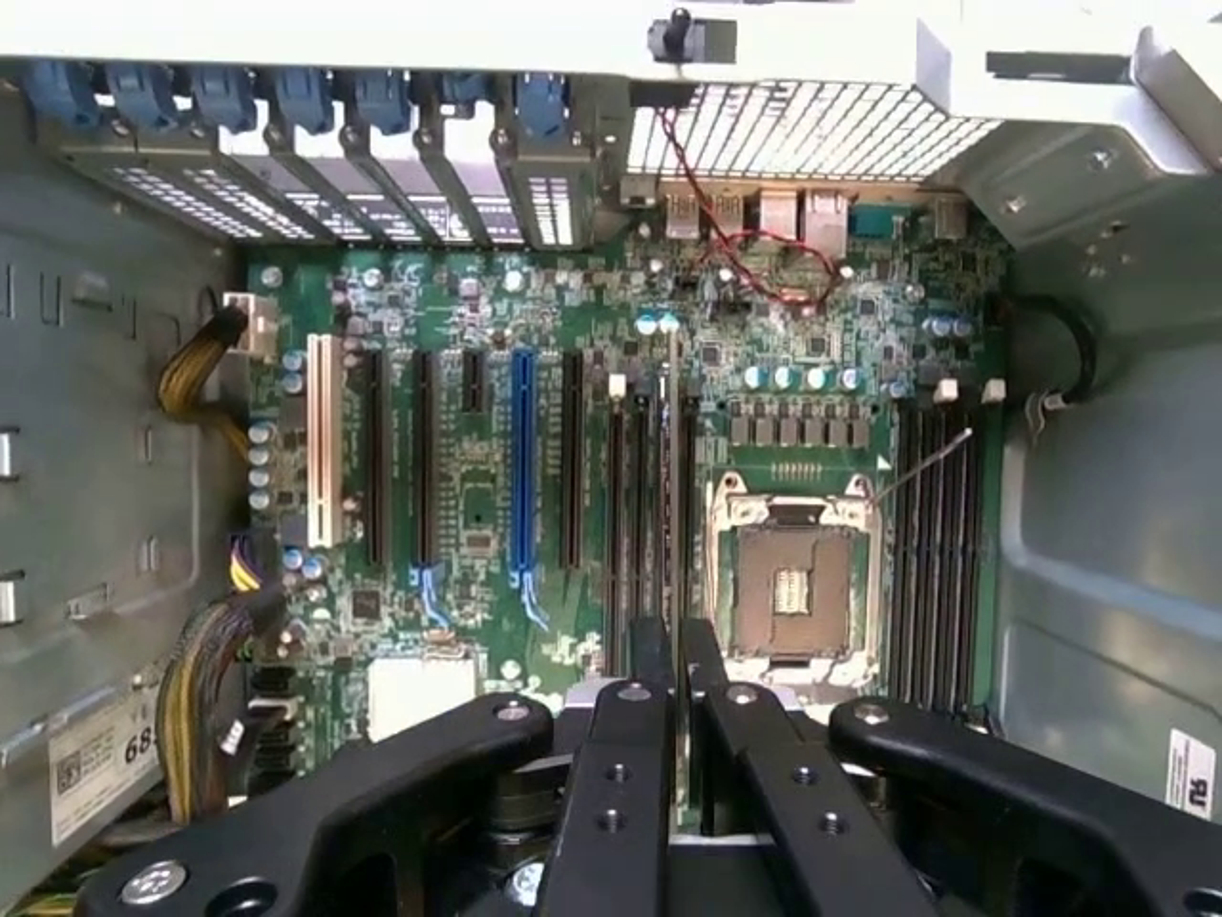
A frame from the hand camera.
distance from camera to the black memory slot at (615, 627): 32.1 cm.
